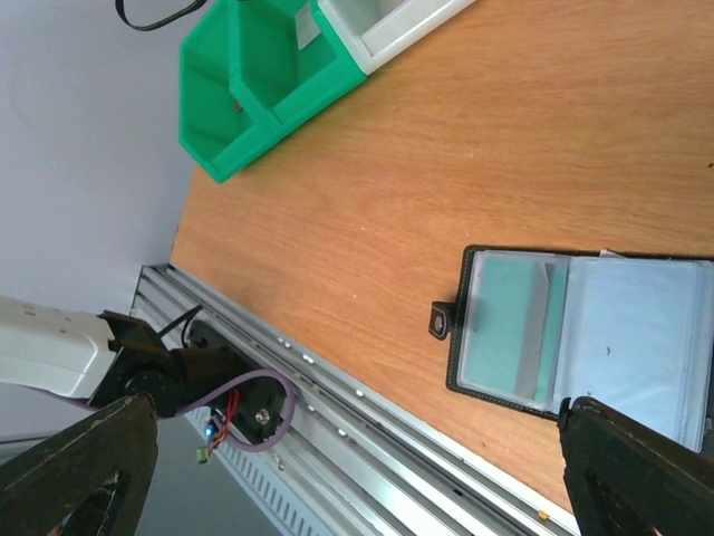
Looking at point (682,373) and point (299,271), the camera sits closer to point (682,373).
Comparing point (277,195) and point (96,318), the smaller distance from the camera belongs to point (96,318).
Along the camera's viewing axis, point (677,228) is 235 millimeters out.
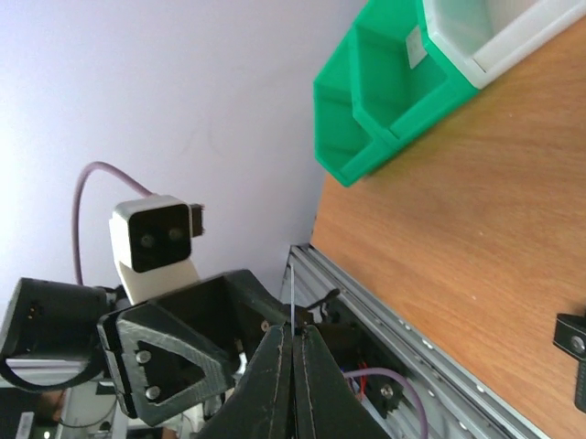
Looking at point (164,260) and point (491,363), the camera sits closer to point (164,260).
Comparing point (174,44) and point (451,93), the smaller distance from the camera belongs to point (451,93).
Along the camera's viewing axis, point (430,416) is 363 millimeters out.
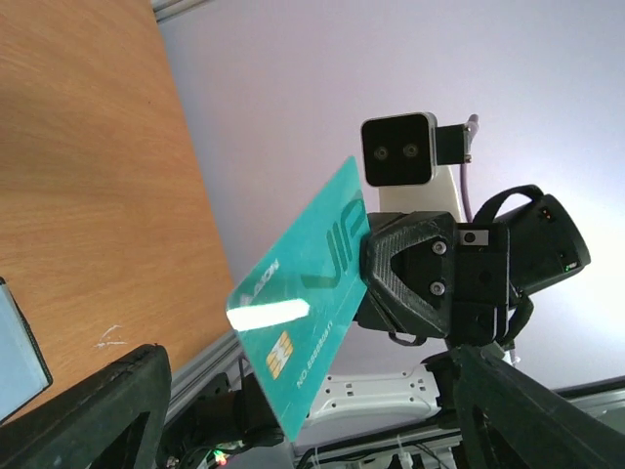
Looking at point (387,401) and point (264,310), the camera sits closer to point (264,310).
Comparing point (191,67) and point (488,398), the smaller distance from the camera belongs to point (488,398).
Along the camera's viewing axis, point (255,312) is 90 millimeters out.
